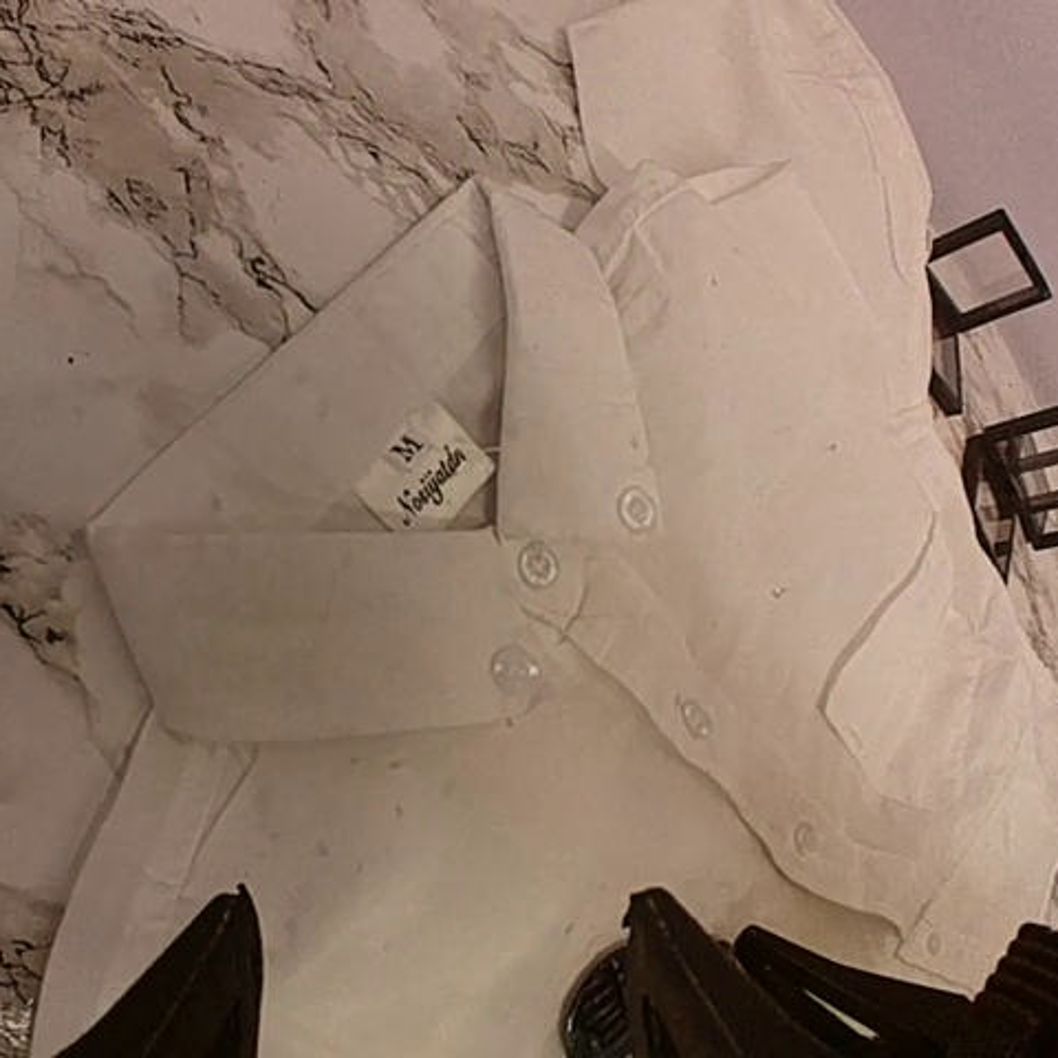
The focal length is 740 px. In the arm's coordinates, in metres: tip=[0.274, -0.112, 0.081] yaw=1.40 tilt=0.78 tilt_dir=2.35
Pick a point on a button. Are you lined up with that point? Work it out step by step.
Button: at (536, 560)
Going straight down, the gripper lands at: (281, 834)
Gap right in the picture ≈ 0.071 m
Gap up in the picture ≈ 0.067 m
Picture right, in the arm's axes = (cos(yaw), sin(yaw)) = (cos(1.40), sin(1.40)) = (0.170, 0.985)
Picture up, in the arm's axes = (-sin(yaw), cos(yaw)) = (-0.985, 0.170)
Move = gap right × picture right + gap up × picture up = 0.071 × (0.170, 0.985) + 0.067 × (-0.985, 0.170) = (-0.054, 0.081) m
Goal = tip + move = (0.274, -0.112) + (-0.054, 0.081) = (0.220, -0.031) m
Distance to move = √((-0.054)² + 0.081²) = 0.097 m
Lined up (within 0.02 m)? 0.097 ≥ 0.02, so no
